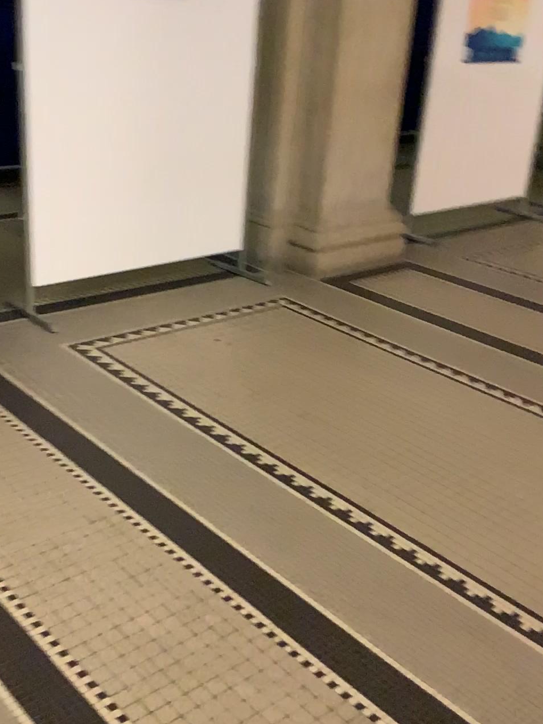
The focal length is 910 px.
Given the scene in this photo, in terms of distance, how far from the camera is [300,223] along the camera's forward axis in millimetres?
4801

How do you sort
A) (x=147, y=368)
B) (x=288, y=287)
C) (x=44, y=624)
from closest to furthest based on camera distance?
(x=44, y=624) → (x=147, y=368) → (x=288, y=287)

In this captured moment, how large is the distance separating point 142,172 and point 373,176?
4.50 feet

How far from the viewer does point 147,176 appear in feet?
13.5

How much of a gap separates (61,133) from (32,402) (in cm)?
128

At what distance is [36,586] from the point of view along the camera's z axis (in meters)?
2.23

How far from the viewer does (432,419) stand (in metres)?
3.29

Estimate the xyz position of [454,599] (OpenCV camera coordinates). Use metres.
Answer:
(0.46, 0.60, 2.33)

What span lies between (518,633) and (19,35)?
2.78 meters

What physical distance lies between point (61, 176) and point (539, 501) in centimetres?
236

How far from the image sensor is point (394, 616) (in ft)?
7.37

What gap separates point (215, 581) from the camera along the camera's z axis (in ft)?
7.62

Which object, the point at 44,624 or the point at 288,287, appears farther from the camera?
the point at 288,287

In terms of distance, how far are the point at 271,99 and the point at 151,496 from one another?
261 cm

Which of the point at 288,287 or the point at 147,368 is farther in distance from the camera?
the point at 288,287

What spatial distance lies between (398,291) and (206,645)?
2.82 meters

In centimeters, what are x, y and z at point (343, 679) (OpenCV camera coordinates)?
(16, 70, 204)

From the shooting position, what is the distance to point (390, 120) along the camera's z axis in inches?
187

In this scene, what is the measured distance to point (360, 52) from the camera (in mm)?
4544

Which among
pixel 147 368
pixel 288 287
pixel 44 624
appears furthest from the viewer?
pixel 288 287

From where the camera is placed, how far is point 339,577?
2.38 meters

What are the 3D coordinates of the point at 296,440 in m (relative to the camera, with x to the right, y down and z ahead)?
(0.08, 0.26, 3.06)
